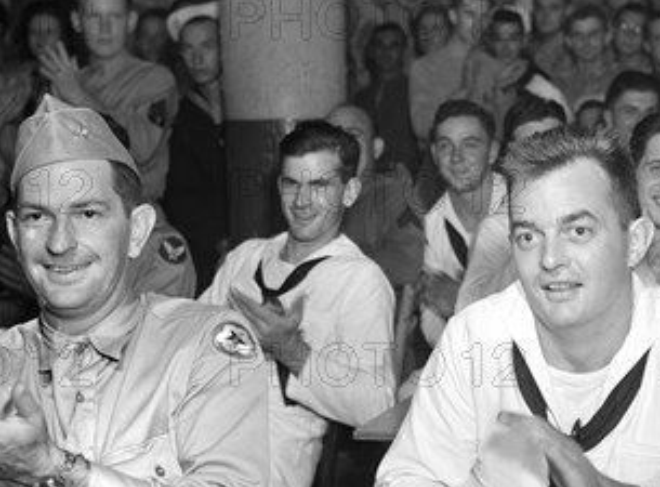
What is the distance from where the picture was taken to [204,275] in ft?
21.4

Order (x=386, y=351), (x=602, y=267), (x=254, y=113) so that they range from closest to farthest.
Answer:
(x=602, y=267) < (x=386, y=351) < (x=254, y=113)

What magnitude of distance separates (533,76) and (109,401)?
16.0 ft

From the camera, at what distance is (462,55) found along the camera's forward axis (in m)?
7.94

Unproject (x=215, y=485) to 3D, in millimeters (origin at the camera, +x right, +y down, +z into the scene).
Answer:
(-190, 402, 2716)

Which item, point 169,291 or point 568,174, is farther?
point 169,291

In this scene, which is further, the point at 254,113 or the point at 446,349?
the point at 254,113

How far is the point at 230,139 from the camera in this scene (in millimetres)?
6572

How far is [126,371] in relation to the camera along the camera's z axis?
2.90m

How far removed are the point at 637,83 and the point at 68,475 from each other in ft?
13.8

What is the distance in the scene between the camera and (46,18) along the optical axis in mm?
7729

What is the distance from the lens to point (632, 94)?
6.22 meters

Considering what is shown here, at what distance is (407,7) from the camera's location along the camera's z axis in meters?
10.6

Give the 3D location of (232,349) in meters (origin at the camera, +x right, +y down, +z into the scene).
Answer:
(-0.17, 0.19, 2.90)

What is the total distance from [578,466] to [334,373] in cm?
182

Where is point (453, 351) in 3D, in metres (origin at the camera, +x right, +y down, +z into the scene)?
(0.23, 0.20, 3.06)

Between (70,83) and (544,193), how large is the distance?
3.78 metres

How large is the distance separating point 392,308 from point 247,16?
2.25 m

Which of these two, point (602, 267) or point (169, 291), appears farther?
point (169, 291)

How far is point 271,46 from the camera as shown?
6.50 metres

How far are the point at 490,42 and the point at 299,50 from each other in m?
1.54

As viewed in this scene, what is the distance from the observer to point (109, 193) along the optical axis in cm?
298

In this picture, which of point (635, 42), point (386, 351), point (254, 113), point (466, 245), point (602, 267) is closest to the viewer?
point (602, 267)
